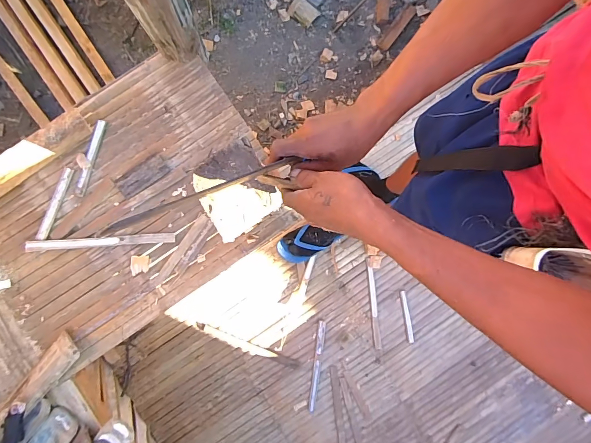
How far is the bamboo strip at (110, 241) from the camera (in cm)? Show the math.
Opposite edges: (24, 247), (175, 238)
Actual size ≈ 32.5 cm
Size in pixels = √((175 − 24)² + (247 − 238)²) = 151 px
Focal length ≈ 350 px
Distance from the camera = focal length × actual size ÷ size in pixels = 350 × 32.5 ÷ 151 = 75.3 cm
